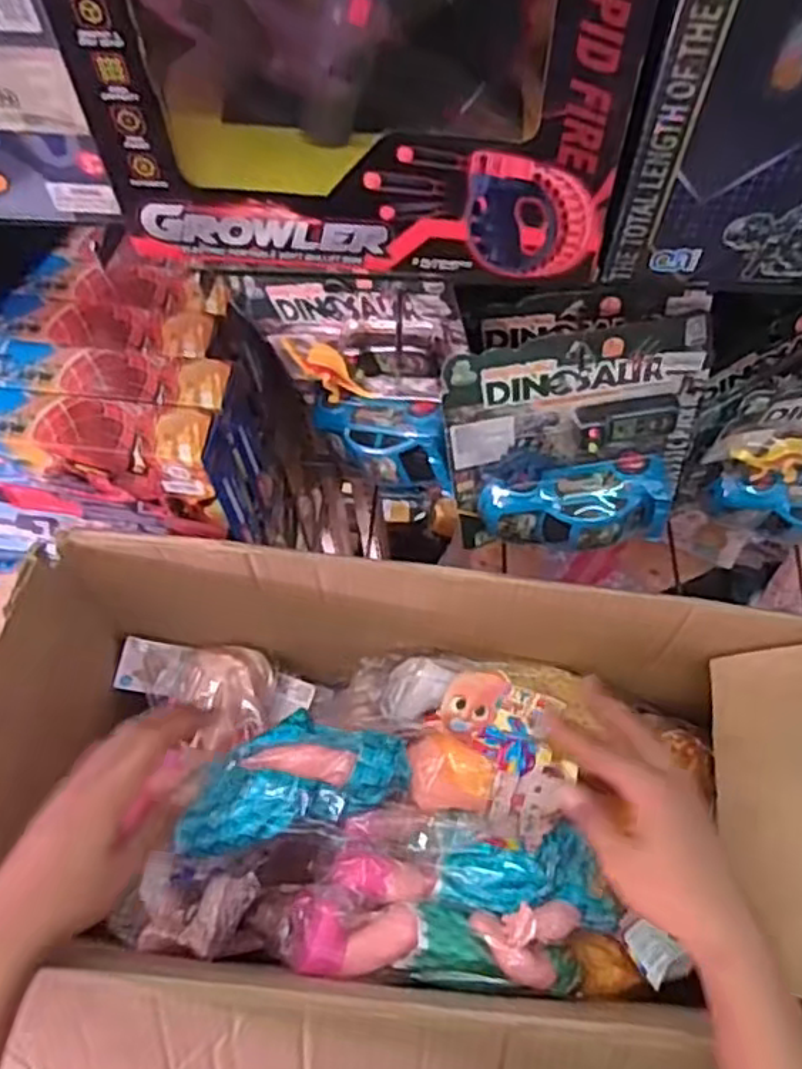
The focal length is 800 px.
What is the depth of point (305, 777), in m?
0.592
